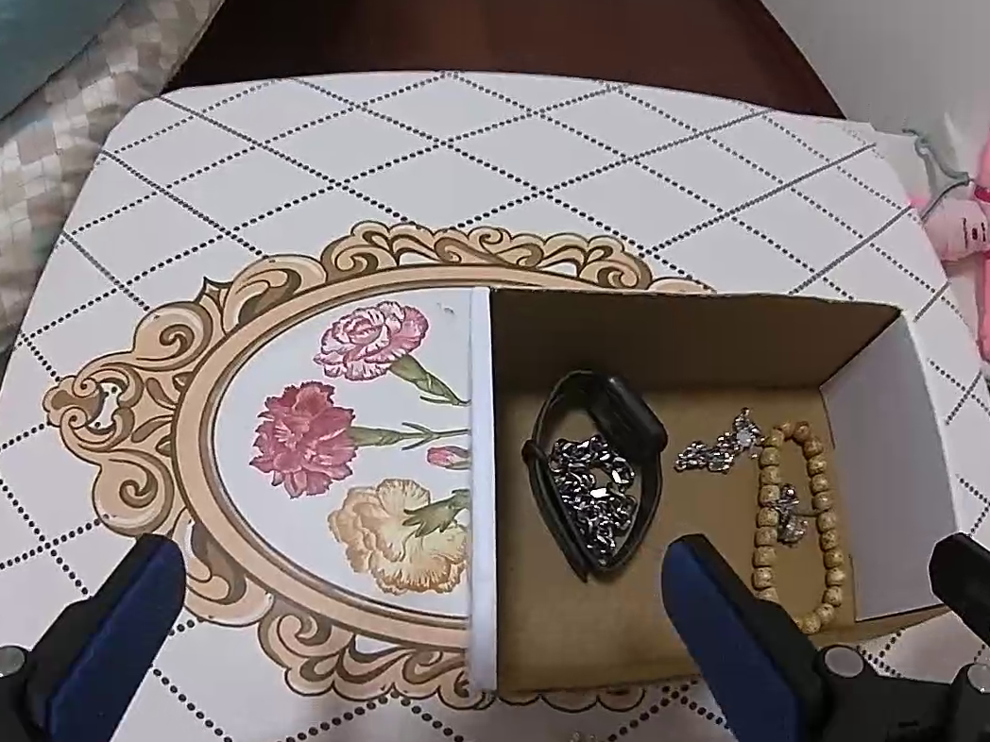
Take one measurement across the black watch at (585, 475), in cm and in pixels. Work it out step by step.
Real size ~ 5.3 cm
Edges: (537, 505), (664, 428)
Apparent size = sqrt((664 - 537)**2 + (505 - 428)**2) = 149 px
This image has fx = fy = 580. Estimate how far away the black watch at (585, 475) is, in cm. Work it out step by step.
Depth = focal length * real size / apparent size = 580 * 5.3 / 149 = 20.6 cm
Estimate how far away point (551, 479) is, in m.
0.202
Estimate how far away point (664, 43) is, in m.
1.087
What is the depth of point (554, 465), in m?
0.215
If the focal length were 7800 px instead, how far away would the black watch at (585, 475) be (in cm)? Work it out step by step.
Depth = focal length * real size / apparent size = 7800 * 5.3 / 149 = 277.4 cm
